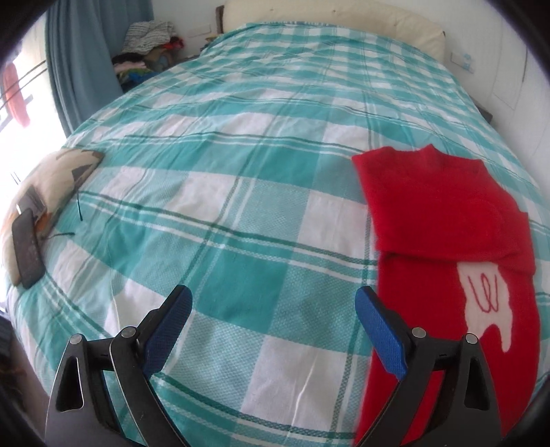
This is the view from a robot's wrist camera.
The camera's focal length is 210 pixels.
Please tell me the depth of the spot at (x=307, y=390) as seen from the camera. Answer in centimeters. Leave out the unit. 13.3
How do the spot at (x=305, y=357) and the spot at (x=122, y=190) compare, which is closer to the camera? spot at (x=305, y=357)
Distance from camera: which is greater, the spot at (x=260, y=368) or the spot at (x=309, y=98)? spot at (x=309, y=98)
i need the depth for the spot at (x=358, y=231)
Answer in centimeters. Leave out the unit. 22.3
